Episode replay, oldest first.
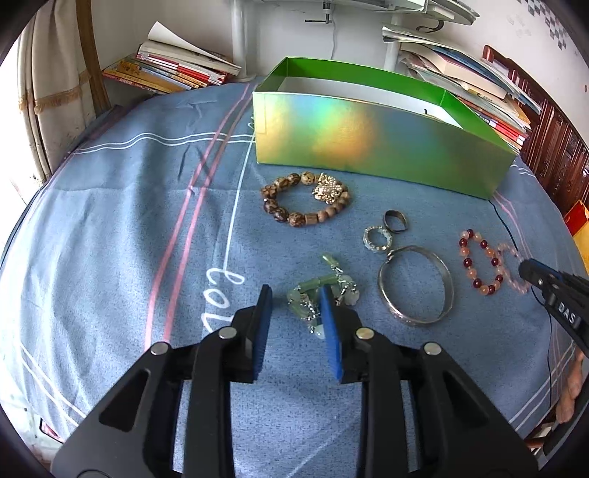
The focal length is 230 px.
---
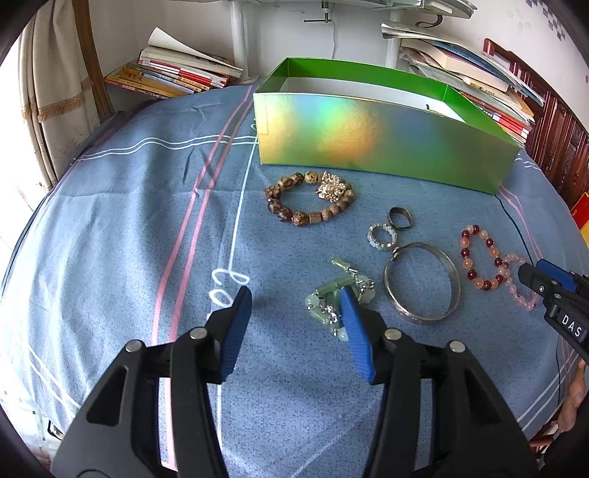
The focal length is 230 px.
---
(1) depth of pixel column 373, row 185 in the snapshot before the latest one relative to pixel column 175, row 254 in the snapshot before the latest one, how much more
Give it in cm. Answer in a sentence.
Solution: With pixel column 175, row 254 in the snapshot before the latest one set to zero depth, pixel column 373, row 185 in the snapshot before the latest one sits at 5.3 cm.
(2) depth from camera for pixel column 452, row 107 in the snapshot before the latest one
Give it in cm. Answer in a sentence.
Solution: Pixel column 452, row 107 in the snapshot before the latest one is at a depth of 25.6 cm.
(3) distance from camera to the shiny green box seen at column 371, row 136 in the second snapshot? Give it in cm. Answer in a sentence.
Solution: The picture puts the shiny green box seen at column 371, row 136 in the second snapshot at a depth of 17.1 cm.
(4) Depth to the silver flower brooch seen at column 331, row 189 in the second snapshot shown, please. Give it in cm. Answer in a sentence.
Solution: Relative to the camera, the silver flower brooch seen at column 331, row 189 in the second snapshot shown sits at a depth of 17.5 cm.
